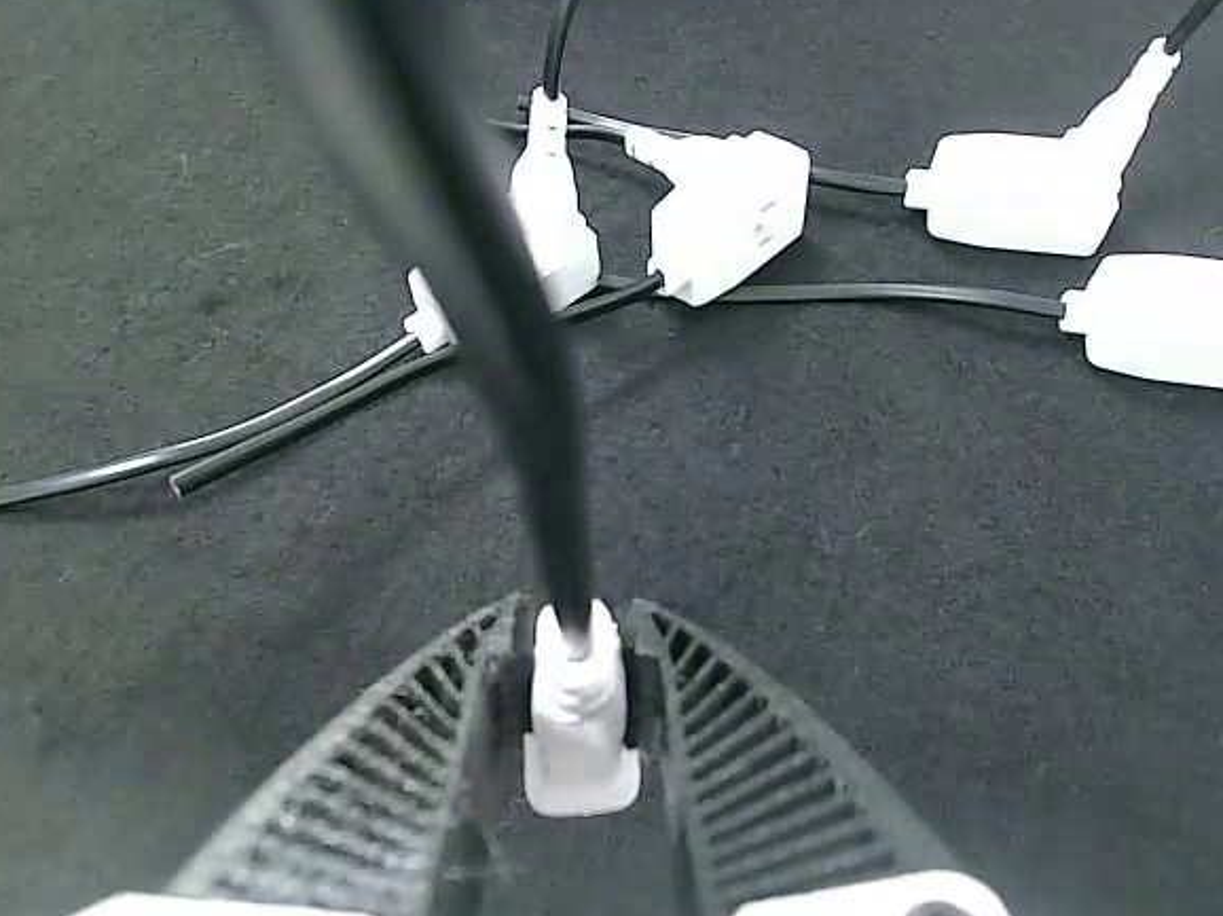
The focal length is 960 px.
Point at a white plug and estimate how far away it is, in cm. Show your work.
Position in the image: (572, 743)
Edge pixels: (530, 708), (625, 708)
Apparent size = 625 - 530 = 95 px
True size ≈ 1.2 cm
Depth = focal length * true size / apparent size = 960 * 1.2 / 95 = 12.1 cm
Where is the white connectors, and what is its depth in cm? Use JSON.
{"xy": [1025, 182], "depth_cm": 26.4}
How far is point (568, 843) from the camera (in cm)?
20.3
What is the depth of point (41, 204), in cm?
30.8
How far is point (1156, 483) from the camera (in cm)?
23.6
